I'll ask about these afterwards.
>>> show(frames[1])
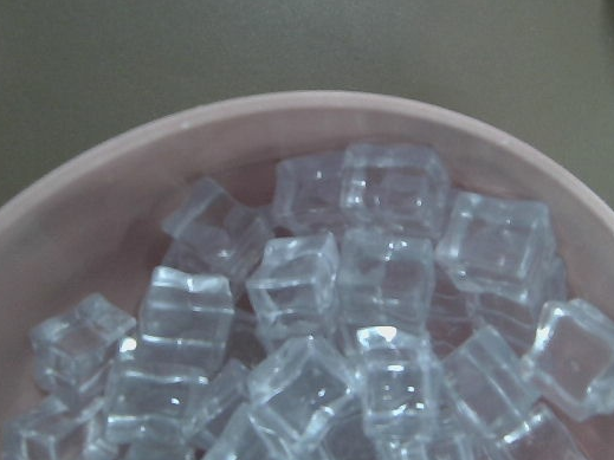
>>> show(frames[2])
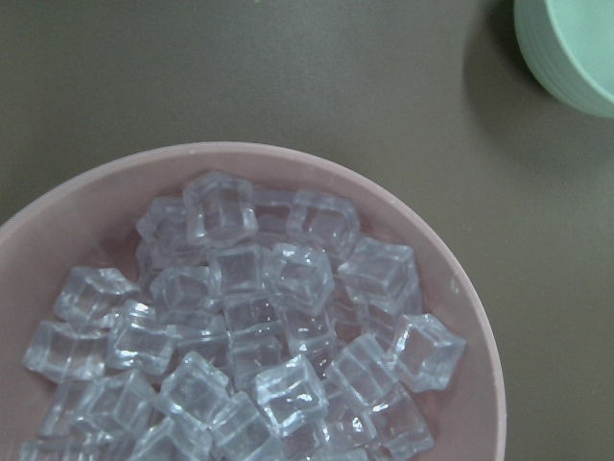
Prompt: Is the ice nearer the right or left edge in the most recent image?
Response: Right.

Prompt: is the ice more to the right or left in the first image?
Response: Left.

